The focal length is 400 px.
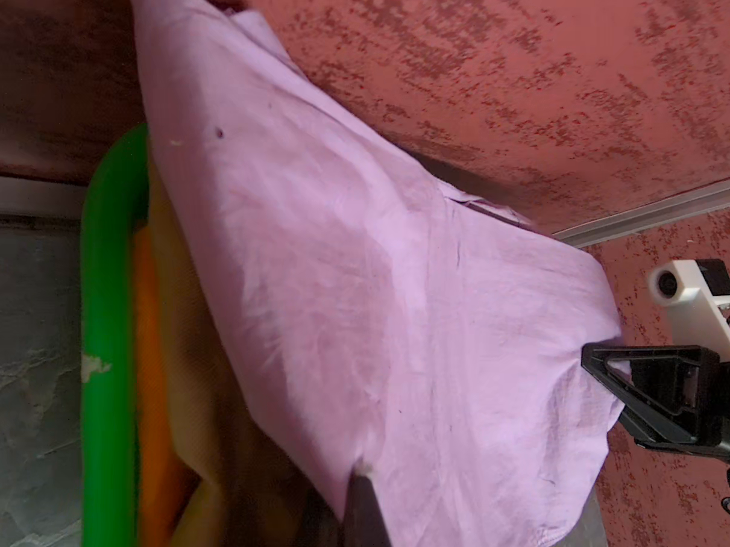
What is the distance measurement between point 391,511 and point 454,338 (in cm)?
9.7

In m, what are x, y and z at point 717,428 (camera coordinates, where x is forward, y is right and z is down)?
(0.302, 0.247, 0.102)

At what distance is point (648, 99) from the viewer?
0.974 ft

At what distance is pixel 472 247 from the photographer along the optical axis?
0.265 meters

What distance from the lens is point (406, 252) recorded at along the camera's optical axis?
199 millimetres

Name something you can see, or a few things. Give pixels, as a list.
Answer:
- orange pants (154,362)

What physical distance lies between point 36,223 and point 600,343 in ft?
1.347

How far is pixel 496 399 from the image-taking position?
264 mm

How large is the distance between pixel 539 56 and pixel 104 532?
0.912ft

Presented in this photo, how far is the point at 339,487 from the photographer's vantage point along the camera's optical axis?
3.42 inches

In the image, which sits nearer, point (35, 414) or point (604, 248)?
point (35, 414)

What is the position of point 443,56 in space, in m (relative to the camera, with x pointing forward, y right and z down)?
(0.205, 0.039, -0.102)

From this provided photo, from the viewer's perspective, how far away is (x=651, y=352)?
337mm

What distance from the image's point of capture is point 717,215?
0.635 meters

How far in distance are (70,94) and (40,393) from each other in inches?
5.64

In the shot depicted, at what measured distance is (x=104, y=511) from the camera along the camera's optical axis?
0.135 metres

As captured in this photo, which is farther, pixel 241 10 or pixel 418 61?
pixel 418 61

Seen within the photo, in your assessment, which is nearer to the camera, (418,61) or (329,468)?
(329,468)
